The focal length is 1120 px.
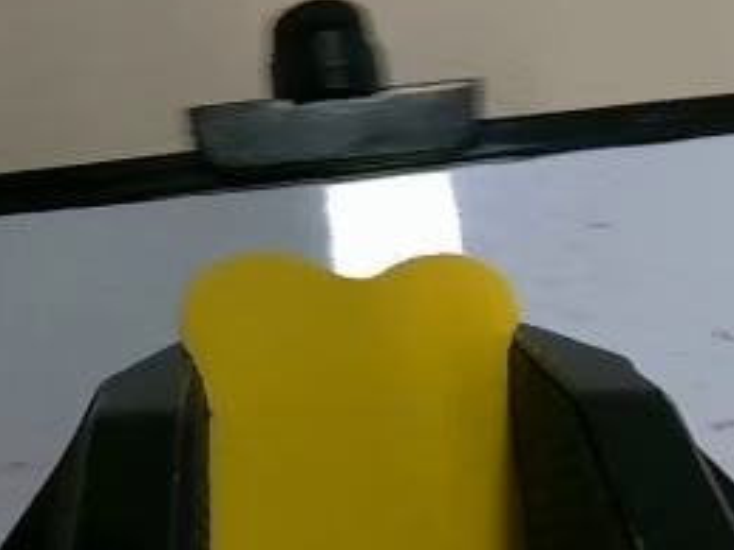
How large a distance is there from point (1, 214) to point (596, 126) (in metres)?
0.068

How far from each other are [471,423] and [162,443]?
0.027 metres

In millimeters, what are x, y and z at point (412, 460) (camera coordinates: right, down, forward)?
(3, 15, 91)

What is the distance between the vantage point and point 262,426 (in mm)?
91

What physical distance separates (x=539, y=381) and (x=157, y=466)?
3.1 centimetres

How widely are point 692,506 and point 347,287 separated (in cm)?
3.6

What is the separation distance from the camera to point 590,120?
0.132 m

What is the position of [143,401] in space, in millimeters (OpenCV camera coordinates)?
(-17, 10, 85)

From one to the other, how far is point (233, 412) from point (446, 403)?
0.018 meters

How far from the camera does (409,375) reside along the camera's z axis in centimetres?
9.4

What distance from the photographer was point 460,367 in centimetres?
9.5

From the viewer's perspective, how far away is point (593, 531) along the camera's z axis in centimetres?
7.4

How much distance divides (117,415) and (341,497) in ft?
0.062

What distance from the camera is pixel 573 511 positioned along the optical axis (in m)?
0.078

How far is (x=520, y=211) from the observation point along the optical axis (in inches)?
5.00

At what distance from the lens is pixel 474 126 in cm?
12.9

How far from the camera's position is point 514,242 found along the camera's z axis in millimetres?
126

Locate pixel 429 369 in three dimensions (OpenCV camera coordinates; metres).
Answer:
(0.005, 0.008, 0.095)
